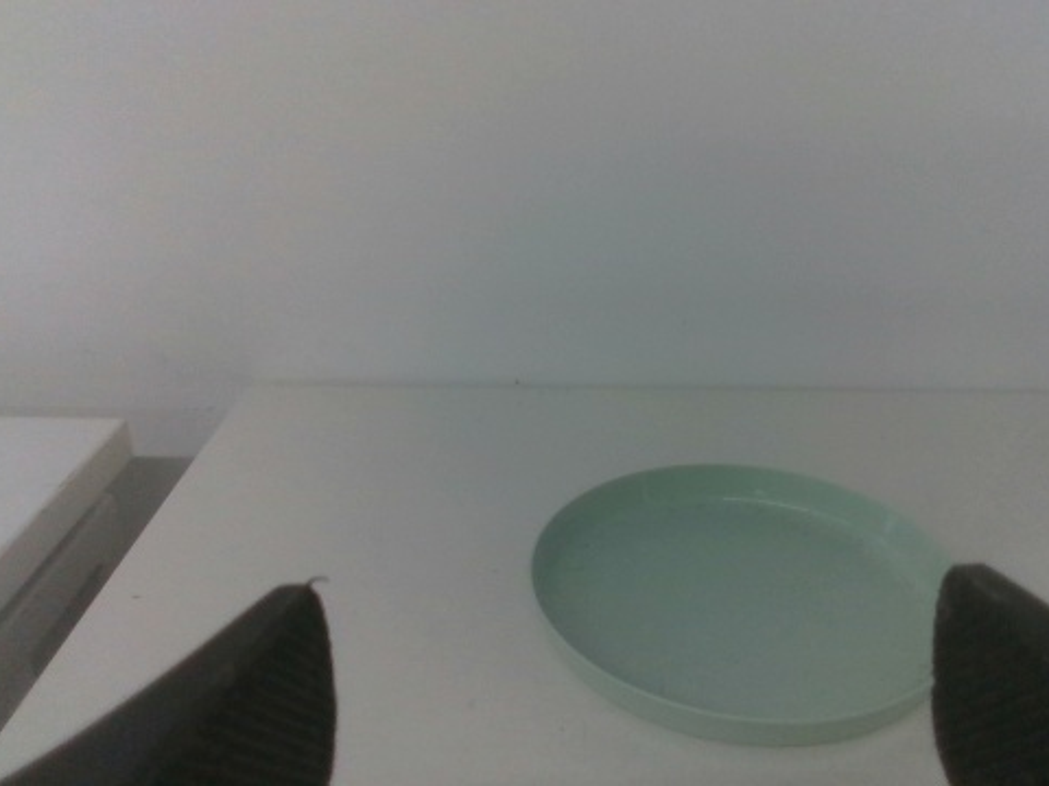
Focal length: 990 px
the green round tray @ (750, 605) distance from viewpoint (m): 0.43
